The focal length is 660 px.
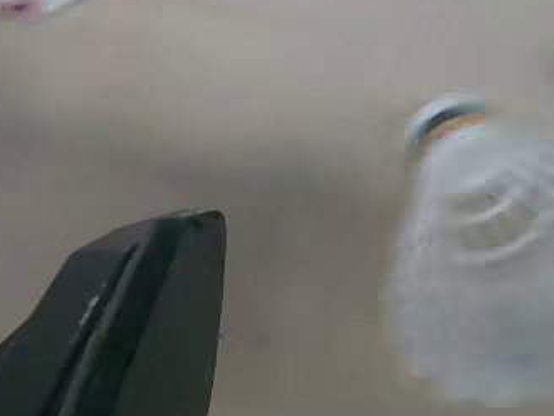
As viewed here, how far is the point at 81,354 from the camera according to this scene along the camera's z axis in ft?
0.211

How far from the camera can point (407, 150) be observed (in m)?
0.202

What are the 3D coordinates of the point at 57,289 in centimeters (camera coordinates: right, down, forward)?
(-2.2, 0.8, 7.3)

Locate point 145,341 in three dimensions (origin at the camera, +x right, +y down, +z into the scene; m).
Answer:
(-0.013, 0.013, 0.068)

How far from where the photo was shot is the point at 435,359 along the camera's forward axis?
0.155m

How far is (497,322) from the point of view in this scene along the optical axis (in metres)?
0.153

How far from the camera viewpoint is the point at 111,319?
67 mm

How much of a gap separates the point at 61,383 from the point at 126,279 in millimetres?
14

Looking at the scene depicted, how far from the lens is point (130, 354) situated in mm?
66

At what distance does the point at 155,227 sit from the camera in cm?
8.3

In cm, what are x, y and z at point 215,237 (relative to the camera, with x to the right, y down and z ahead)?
(-0.9, 0.4, 9.9)

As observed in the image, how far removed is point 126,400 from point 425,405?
96mm

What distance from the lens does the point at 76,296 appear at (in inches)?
2.80

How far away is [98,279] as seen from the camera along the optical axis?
7.3 cm
